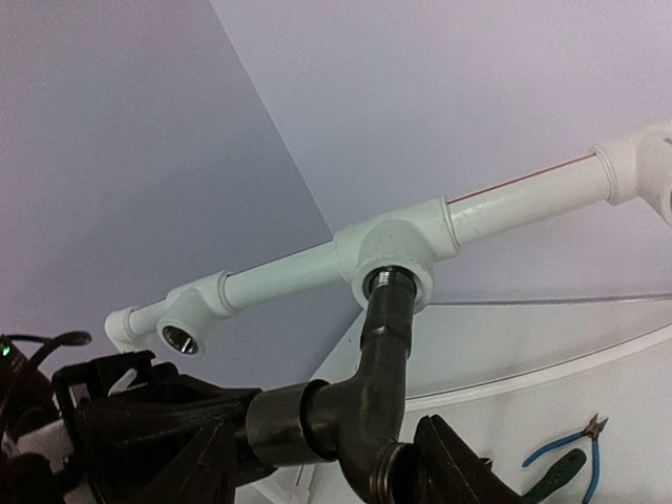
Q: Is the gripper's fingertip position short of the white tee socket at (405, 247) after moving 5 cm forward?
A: Yes.
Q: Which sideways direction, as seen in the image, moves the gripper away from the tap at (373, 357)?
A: left
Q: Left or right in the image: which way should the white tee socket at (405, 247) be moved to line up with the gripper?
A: left
